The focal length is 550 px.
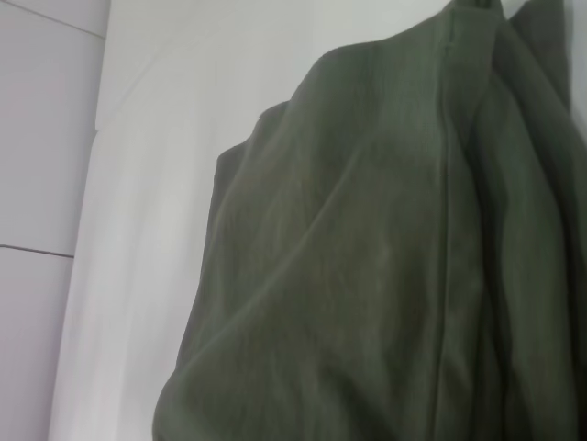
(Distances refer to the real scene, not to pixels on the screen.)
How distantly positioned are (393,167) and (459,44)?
48 mm

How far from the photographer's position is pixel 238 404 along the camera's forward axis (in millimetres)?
243

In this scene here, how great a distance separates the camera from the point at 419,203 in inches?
7.84

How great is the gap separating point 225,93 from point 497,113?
0.319 metres

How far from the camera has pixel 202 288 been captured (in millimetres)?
315

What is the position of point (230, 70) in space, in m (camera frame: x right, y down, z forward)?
(-0.058, -0.130, 0.474)

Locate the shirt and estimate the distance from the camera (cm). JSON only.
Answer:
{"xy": [385, 266], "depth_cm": 20.4}

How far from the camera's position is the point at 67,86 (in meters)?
0.937

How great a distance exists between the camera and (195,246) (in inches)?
18.50

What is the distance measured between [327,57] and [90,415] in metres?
0.556

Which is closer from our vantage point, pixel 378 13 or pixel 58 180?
pixel 378 13

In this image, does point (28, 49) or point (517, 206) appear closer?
point (517, 206)

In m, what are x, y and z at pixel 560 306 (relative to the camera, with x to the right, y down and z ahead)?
(0.082, 0.026, 0.175)

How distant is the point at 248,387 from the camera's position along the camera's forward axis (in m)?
0.240

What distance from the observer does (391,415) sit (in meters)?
0.198

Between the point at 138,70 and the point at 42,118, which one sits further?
the point at 42,118

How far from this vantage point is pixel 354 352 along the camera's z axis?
209 millimetres

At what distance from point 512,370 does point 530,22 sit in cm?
13.0
